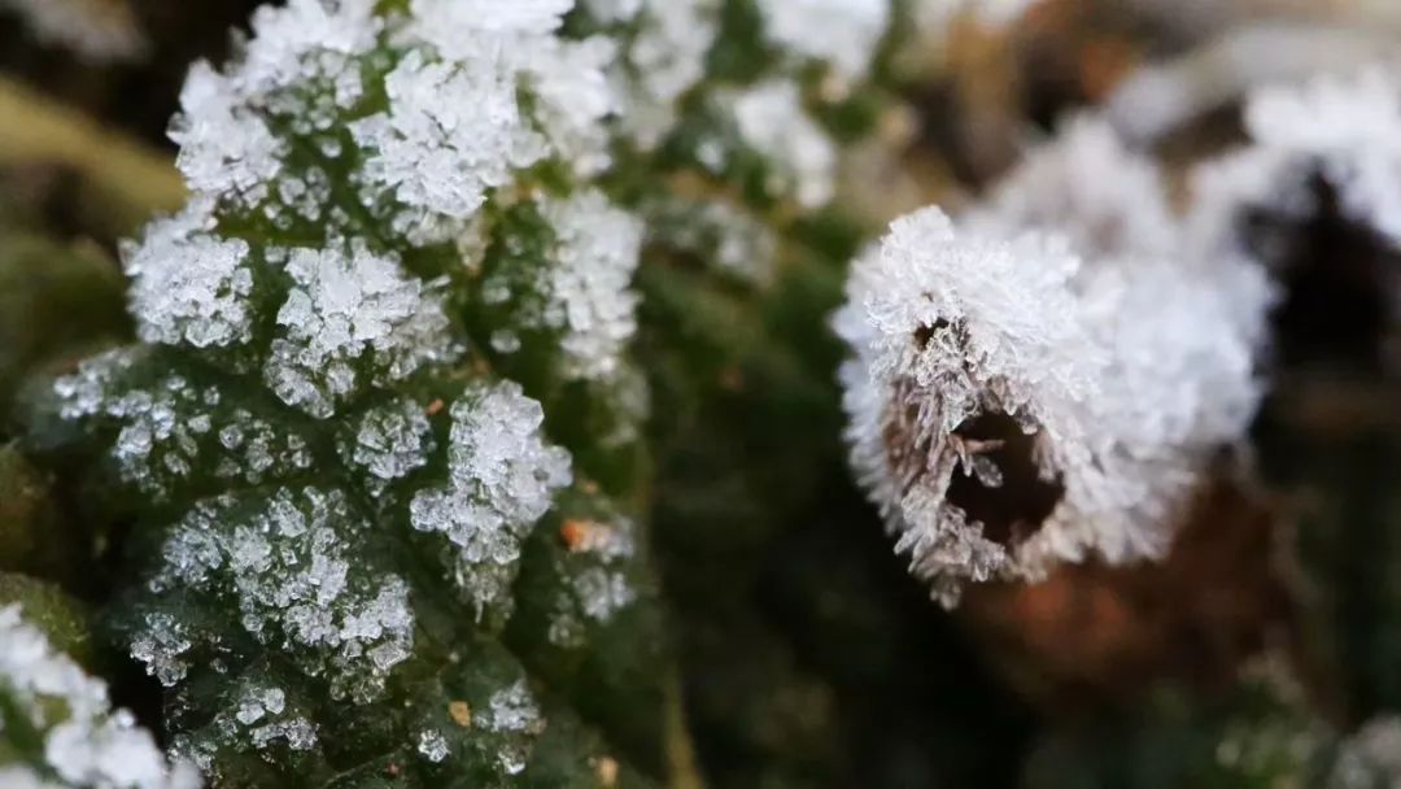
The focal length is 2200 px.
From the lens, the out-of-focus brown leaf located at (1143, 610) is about 0.080 metres away.
